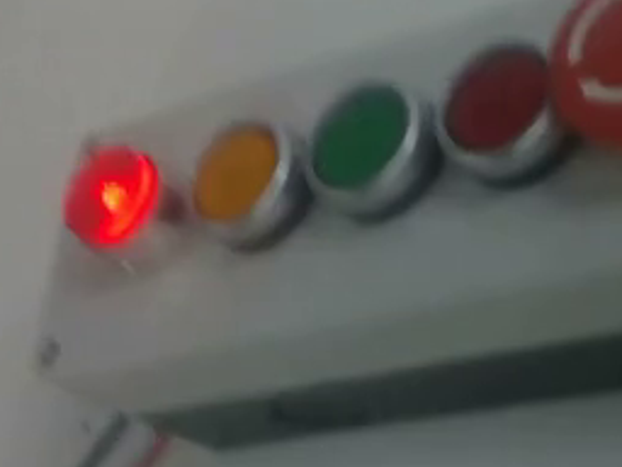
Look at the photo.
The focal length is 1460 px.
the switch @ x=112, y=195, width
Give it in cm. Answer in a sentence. Width-wise, the switch @ x=112, y=195 comes in at 2.4 centimetres.
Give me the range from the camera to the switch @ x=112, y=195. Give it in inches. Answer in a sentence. In this image, the depth of the switch @ x=112, y=195 is roughly 13.1 inches.
